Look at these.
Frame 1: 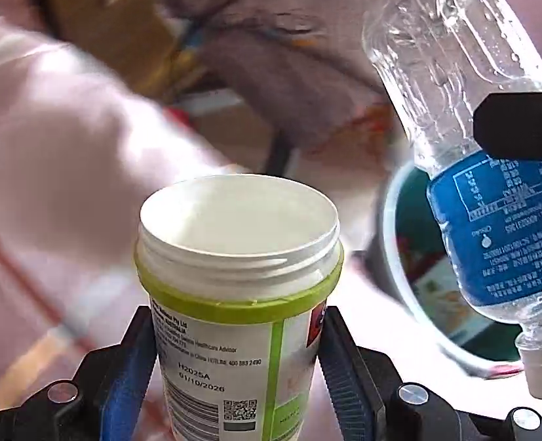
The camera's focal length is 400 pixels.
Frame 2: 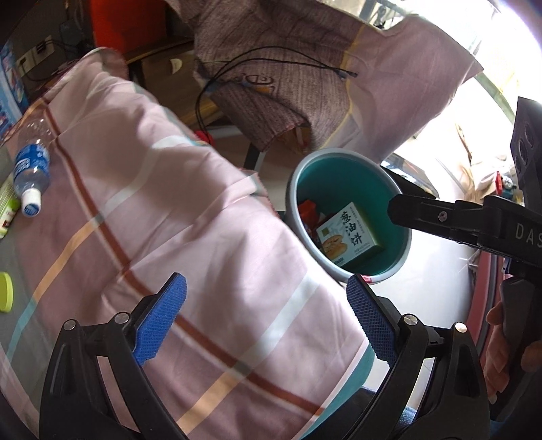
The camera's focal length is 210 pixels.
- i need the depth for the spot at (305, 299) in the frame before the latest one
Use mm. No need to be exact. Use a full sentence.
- The camera sees the spot at (305, 299) in the frame before the latest one at a depth of 92 millimeters.
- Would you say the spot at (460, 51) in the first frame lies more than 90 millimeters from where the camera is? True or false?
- true
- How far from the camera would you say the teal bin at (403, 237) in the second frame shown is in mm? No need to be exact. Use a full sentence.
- Relative to the camera, the teal bin at (403, 237) in the second frame shown sits at a depth of 301 millimeters.
